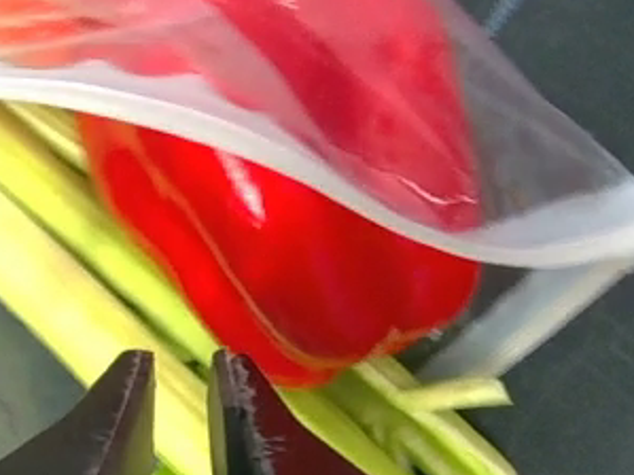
<question>Tell me how far it is between the spot at pixel 492,234 and the spot at pixel 531,327. [cm]</question>
<answer>It comes to 6 cm.</answer>
<question>Compare the depth of the spot at pixel 272,459 and the spot at pixel 492,234; which is closer to the camera?</question>
<answer>It looks like the spot at pixel 272,459 is nearer.</answer>
<question>closest to cam between the spot at pixel 531,327 and the spot at pixel 465,189?</question>
<answer>Going with the spot at pixel 465,189.</answer>
<question>What's the distance to the spot at pixel 164,270 from the camera position? [cm]</question>
<answer>About 18 cm from the camera.</answer>
<question>Can you estimate how far the spot at pixel 546,331 is from the spot at pixel 164,270? [cm]</question>
<answer>My estimate is 9 cm.</answer>
<question>The spot at pixel 546,331 — depth? [cm]</question>
<answer>I'd estimate 20 cm.</answer>
